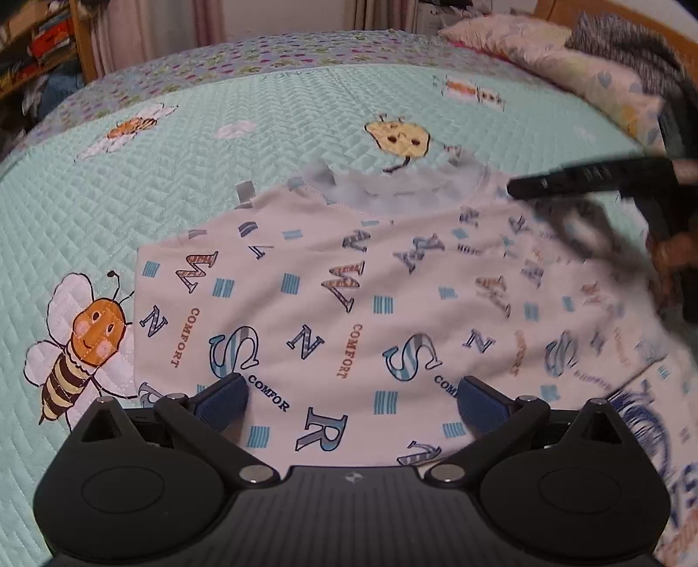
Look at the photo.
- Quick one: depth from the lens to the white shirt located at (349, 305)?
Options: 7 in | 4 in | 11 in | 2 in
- 7 in
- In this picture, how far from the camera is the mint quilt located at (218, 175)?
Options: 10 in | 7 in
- 10 in
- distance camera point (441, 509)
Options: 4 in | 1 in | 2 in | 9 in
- 2 in
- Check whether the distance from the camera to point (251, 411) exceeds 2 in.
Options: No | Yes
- Yes
